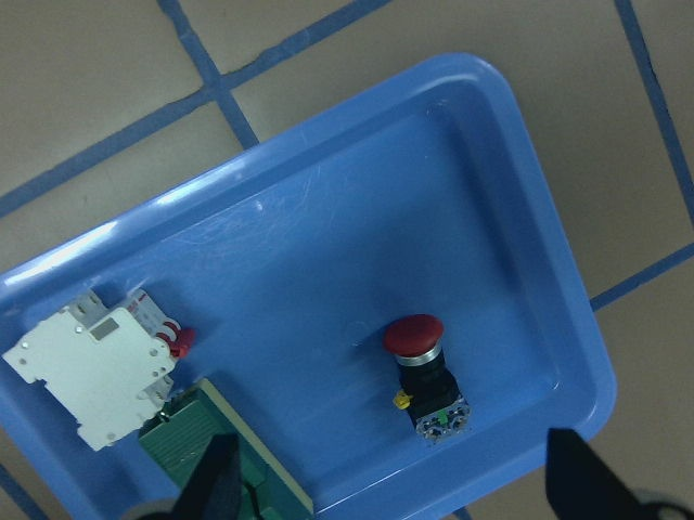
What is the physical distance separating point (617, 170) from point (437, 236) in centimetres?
12.6

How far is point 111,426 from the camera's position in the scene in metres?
0.277

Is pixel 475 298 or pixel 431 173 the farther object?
pixel 475 298

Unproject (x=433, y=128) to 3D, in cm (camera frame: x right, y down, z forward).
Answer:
(5.0, -8.1, 30.3)

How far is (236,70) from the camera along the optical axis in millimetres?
280

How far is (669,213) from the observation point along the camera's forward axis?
339 millimetres

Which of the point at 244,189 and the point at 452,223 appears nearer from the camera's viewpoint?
the point at 244,189

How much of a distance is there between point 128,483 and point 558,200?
332 mm

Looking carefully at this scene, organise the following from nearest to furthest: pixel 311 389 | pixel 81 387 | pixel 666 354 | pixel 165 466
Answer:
pixel 81 387
pixel 165 466
pixel 311 389
pixel 666 354

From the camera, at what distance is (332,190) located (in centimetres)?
30.2

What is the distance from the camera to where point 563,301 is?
0.308 meters

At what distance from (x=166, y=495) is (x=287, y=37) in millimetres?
296

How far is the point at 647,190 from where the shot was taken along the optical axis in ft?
1.092

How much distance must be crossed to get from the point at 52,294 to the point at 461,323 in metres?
0.247

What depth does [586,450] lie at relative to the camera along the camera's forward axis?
0.128 m

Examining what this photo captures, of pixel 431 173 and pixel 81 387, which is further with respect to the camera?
pixel 431 173

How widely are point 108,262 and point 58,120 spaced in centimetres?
8.1

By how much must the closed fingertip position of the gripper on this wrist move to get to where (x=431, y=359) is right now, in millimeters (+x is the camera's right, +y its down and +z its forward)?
(36, 0, 139)

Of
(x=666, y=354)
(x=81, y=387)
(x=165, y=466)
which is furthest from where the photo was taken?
(x=666, y=354)

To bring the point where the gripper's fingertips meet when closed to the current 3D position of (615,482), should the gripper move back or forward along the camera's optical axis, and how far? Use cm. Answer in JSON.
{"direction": "back", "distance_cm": 4.8}

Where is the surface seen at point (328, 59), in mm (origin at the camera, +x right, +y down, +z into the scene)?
(-12, -115, 285)

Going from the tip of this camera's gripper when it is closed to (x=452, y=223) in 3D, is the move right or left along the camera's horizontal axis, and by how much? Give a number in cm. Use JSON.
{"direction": "right", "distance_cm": 5.2}

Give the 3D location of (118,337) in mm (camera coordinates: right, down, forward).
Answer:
(-122, 40, 266)

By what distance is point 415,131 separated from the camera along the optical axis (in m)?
0.302

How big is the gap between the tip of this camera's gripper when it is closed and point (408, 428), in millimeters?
197

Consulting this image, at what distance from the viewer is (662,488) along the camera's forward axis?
39.2 cm

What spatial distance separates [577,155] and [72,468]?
361mm
